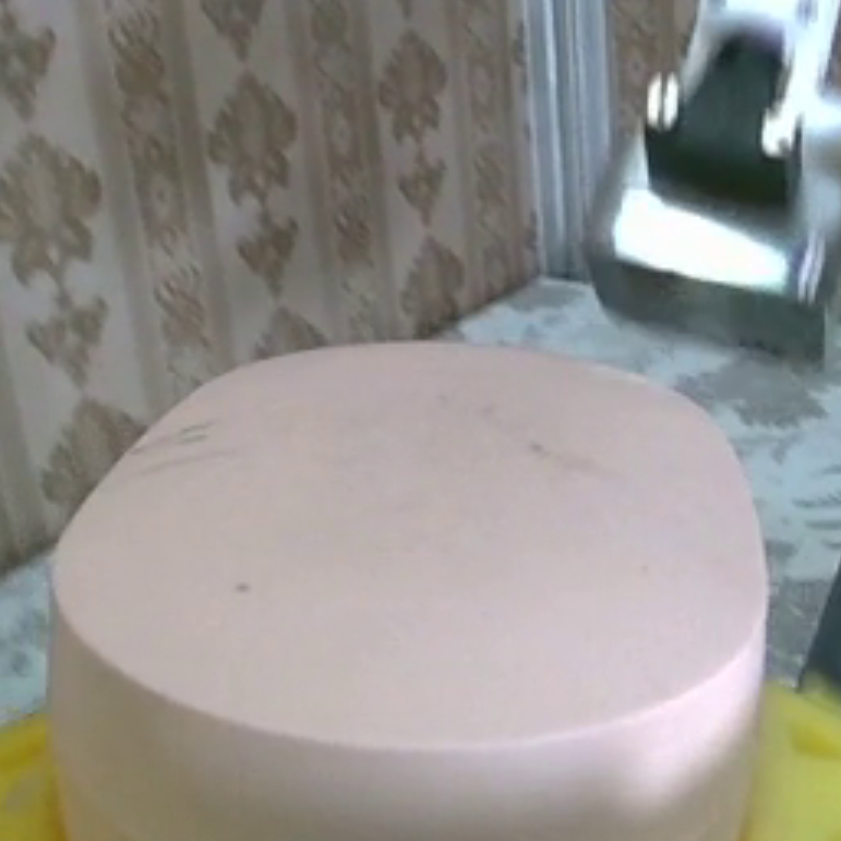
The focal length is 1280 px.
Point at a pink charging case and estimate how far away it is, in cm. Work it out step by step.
Location: (410, 613)
Edge pixels: (50, 711), (757, 711)
Apparent size = 757 − 50 = 707 px
Real size ≈ 3.6 cm
Distance from the camera = focal length × real size ÷ apparent size = 1280 × 3.6 ÷ 707 = 6.5 cm
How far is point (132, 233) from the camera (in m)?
0.653
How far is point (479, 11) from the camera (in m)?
0.852
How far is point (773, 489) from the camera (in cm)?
61.0
